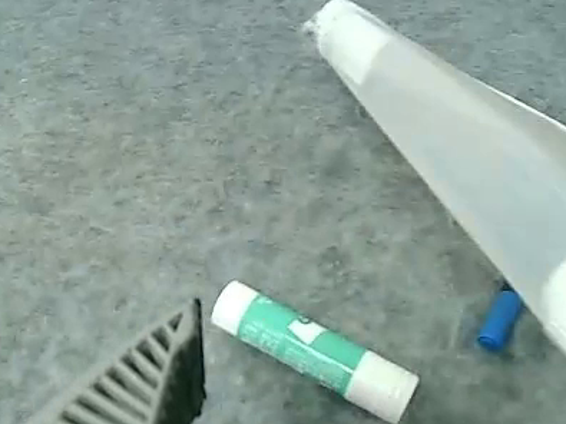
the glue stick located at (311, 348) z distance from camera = 22 centimeters.
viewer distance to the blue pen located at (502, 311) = 25 centimeters.
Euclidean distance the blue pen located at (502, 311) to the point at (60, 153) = 20 centimeters.
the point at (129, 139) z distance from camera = 31 centimeters.
